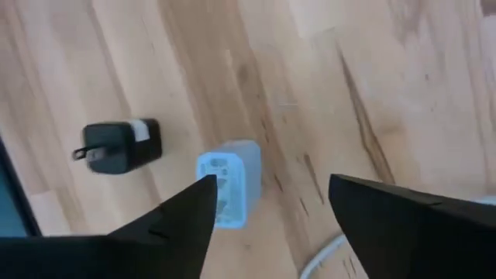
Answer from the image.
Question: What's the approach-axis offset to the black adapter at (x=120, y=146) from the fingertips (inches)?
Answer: 1.7 inches

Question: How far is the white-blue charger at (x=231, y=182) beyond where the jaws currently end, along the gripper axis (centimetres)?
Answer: 1.6 centimetres

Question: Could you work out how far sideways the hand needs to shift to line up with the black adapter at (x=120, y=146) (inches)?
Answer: left: 3.5 inches

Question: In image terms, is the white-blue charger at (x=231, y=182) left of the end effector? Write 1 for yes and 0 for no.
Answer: 1

